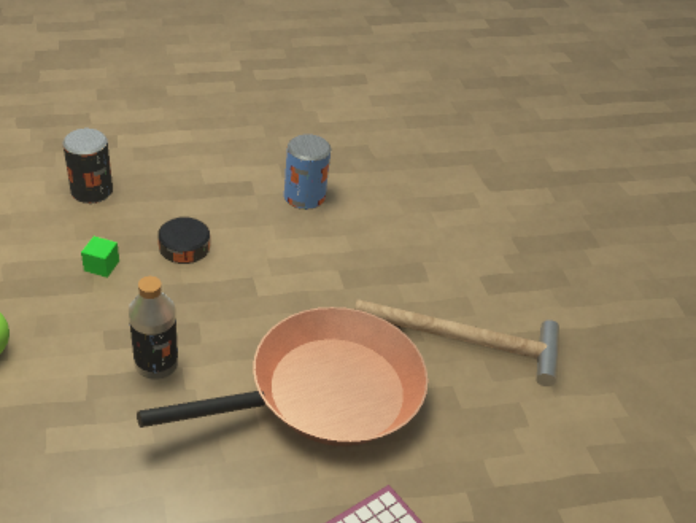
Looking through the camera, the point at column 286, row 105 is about 1680 millimetres away.
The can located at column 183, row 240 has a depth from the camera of 1292 millimetres.
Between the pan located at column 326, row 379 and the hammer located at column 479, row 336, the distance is 240 millimetres.
